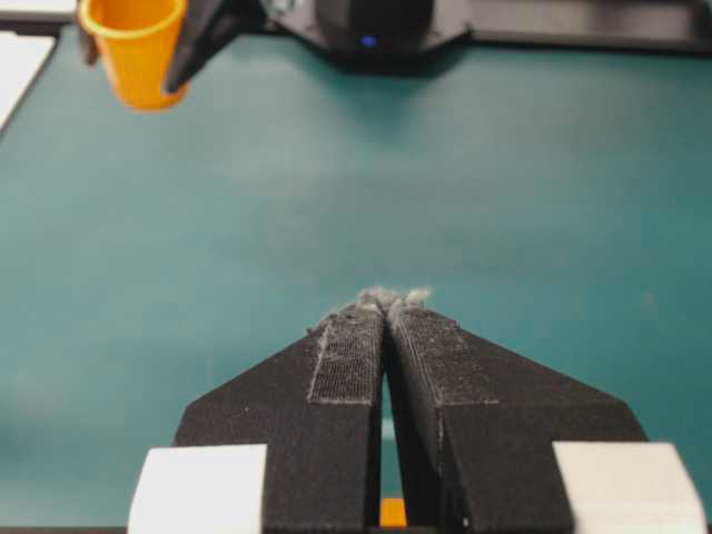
Give me the depth of the spot at <635, 17>.
Answer:
The camera sees the spot at <635, 17> at a depth of 66.9 centimetres.
In three-dimensional space, how far apart are the spot at <292, 94> and the spot at <56, 368>?
Answer:
Between the spot at <292, 94> and the spot at <56, 368>, the distance is 29.9 centimetres.
Depth to the spot at <411, 363>, please.
Answer:
Relative to the camera, the spot at <411, 363> sits at a depth of 11.6 centimetres.
Find the depth of the spot at <56, 368>.
Answer:
The scene depth at the spot at <56, 368> is 41.0 centimetres.
Do you think the spot at <99, 166> or the spot at <279, 379> is closer to the camera?
Answer:
Of the spot at <99, 166> and the spot at <279, 379>, the lower depth value goes to the spot at <279, 379>.
Which would the camera see as farther away: the spot at <292, 94> or the spot at <229, 310>?
Answer:
Comparing how far the spot at <292, 94> and the spot at <229, 310> are from the camera, the farther is the spot at <292, 94>.
